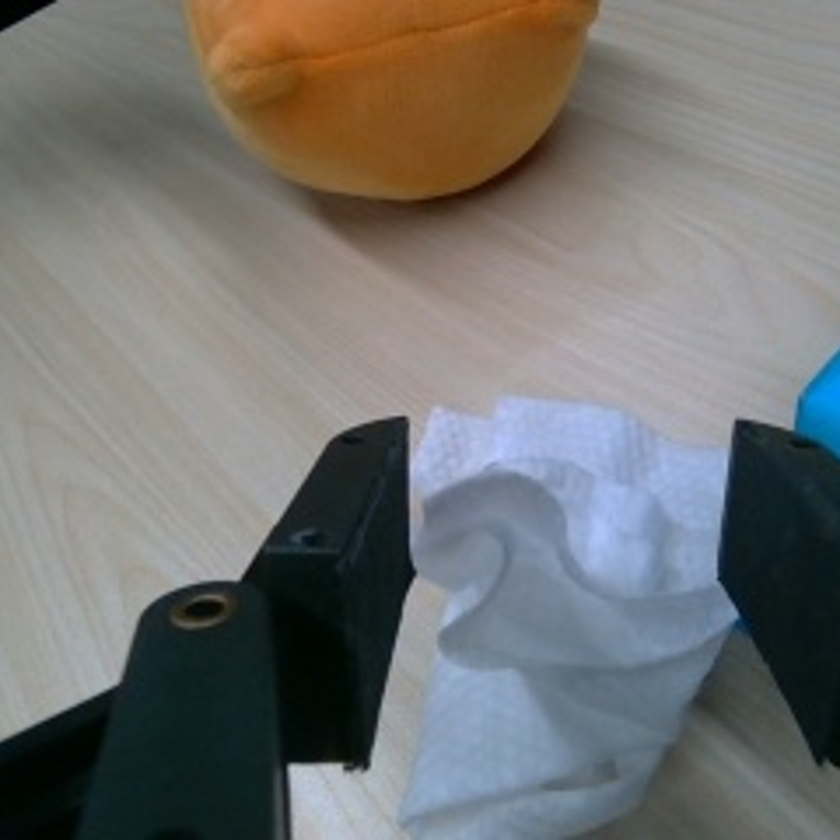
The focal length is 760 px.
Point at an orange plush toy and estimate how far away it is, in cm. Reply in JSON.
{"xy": [390, 89], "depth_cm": 21.2}
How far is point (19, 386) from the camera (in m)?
0.263
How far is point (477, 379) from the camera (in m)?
0.218
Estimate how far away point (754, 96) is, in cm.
27.1
